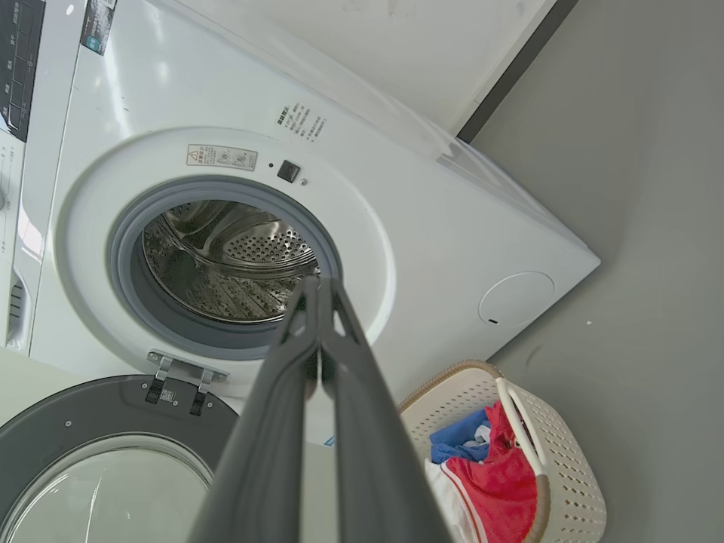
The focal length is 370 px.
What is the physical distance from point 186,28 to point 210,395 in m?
0.55

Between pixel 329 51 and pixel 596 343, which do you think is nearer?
pixel 596 343

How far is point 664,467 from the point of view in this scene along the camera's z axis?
445 mm

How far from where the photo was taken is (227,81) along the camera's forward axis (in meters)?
0.36

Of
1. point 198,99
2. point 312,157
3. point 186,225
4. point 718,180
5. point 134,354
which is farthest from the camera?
point 186,225

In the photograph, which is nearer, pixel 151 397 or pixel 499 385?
pixel 499 385

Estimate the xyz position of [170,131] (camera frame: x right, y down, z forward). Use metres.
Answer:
(-0.211, -0.155, 0.386)

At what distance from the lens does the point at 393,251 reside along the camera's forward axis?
506 millimetres

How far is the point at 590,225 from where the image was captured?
0.65 m

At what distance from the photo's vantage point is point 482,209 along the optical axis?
0.48 meters

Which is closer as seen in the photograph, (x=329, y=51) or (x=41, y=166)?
(x=41, y=166)

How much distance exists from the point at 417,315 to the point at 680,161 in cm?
42.5

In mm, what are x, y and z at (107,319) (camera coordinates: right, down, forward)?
(-407, 77, 551)

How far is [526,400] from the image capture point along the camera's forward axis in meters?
0.48

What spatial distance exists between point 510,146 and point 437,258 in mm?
520

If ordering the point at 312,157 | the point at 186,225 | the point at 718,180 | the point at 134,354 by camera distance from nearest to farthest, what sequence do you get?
1. the point at 312,157
2. the point at 718,180
3. the point at 134,354
4. the point at 186,225

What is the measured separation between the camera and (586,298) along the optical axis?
0.61 m

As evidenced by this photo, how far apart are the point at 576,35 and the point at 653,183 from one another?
46.3 cm

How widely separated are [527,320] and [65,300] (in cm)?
70.9

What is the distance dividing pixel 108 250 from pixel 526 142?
2.744 ft

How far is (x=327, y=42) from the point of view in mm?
861

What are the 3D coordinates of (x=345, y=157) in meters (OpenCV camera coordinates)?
(-0.020, -0.128, 0.419)

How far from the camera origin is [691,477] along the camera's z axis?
0.42m
